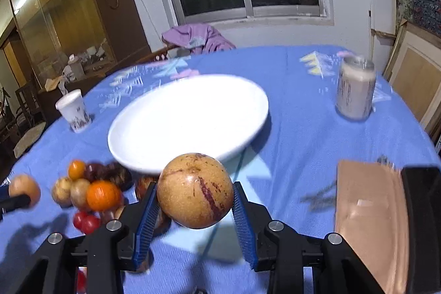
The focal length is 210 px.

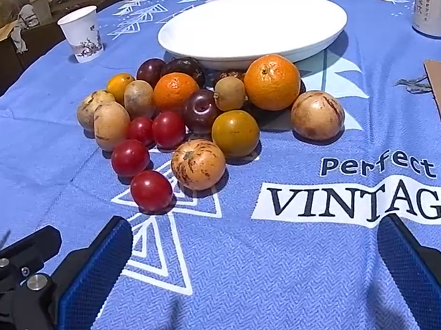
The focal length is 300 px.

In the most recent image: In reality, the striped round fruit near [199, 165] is 1.5 inches wide.
